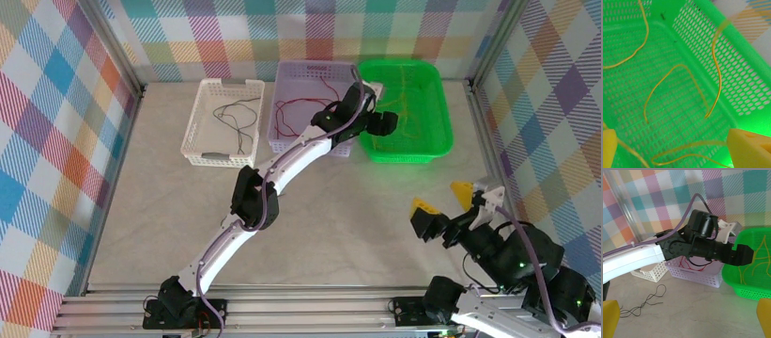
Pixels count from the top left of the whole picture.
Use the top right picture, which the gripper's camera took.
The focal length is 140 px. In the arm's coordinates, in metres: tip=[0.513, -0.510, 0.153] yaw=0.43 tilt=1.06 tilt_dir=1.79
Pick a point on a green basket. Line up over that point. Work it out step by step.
Green basket: pixel (735, 87)
Spot straight below the gripper: (642, 154)
Error right in the image ≈ 0.148 m
Error up in the image ≈ 0.106 m
Image right, in the arm's axes = (cos(yaw), sin(yaw)) = (cos(0.43), sin(0.43)) = (0.909, 0.417)
Image up, in the arm's axes = (-sin(yaw), cos(yaw)) = (-0.417, 0.909)
Move = error right × image right + error up × image up = 0.148 × (0.909, 0.417) + 0.106 × (-0.417, 0.909) = (0.090, 0.158) m
Goal = tip + move = (0.513, -0.510) + (0.090, 0.158) = (0.603, -0.352) m
Length of the move = √(0.090² + 0.158²) = 0.182 m
Lined up already (within 0.02 m)? 0.182 ≥ 0.02, so no
